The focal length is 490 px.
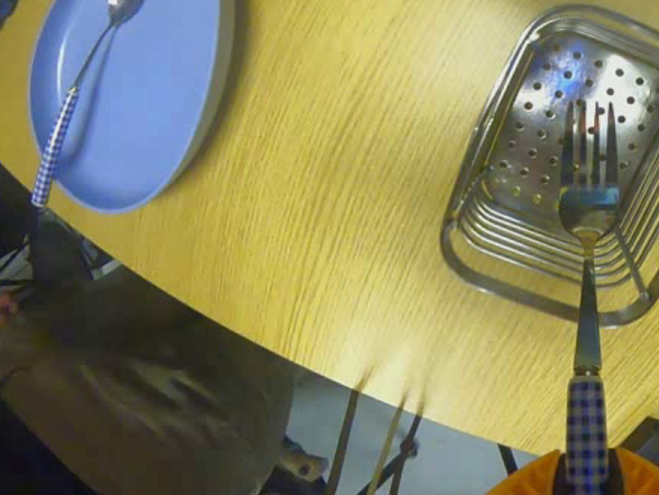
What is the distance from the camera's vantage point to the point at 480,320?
0.895 ft

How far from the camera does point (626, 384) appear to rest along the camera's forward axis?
25.2 centimetres

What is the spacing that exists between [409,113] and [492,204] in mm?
69

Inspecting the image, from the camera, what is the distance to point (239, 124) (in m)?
0.29

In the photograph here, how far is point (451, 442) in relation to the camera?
1224mm

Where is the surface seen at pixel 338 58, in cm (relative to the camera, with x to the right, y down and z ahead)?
(-0.5, -11.2, 25.0)

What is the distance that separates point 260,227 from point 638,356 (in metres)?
0.25

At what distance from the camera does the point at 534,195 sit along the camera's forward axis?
233 millimetres

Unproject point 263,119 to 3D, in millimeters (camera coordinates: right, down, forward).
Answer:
(-45, -81, 282)

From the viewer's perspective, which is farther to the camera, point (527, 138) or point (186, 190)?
point (186, 190)

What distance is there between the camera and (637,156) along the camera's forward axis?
20.2 cm

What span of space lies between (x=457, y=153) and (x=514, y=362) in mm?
147

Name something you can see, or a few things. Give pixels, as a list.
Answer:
- blue plate (166, 107)
- fork (590, 207)

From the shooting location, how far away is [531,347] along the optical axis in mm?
267

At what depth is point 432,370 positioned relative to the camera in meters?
0.30

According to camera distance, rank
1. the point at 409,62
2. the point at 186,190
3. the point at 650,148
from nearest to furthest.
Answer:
1. the point at 650,148
2. the point at 409,62
3. the point at 186,190

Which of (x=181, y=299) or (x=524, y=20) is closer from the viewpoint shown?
(x=524, y=20)

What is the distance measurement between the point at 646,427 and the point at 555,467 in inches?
8.27
